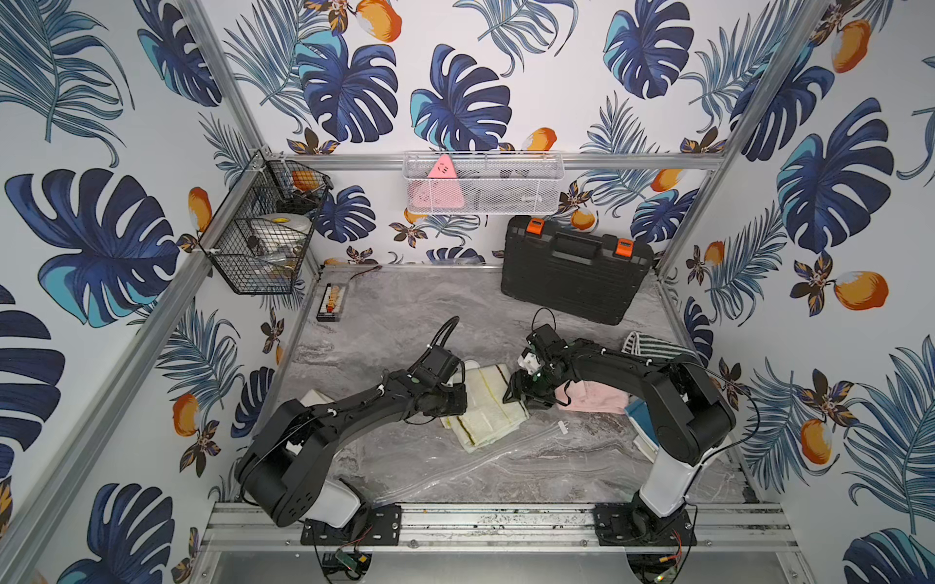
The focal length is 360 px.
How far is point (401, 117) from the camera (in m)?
0.879
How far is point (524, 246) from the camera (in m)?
0.949
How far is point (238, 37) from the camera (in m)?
0.752
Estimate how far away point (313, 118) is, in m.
0.880
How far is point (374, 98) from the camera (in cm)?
84.2
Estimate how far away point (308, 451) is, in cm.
43.9
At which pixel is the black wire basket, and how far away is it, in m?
(258, 240), 0.854 m
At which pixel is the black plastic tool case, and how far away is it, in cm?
(540, 264), 93.8 cm
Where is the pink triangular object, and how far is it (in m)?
(441, 191), 0.899 m
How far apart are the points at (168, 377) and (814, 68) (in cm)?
137.1
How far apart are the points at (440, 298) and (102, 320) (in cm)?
76.9
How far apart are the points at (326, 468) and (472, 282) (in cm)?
81.4
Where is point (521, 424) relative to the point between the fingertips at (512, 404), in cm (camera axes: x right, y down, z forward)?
1.7, 4.0, -3.4
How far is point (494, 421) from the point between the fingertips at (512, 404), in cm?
7.2
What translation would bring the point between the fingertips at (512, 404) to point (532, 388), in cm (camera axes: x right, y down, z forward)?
3.6, -5.8, -8.6
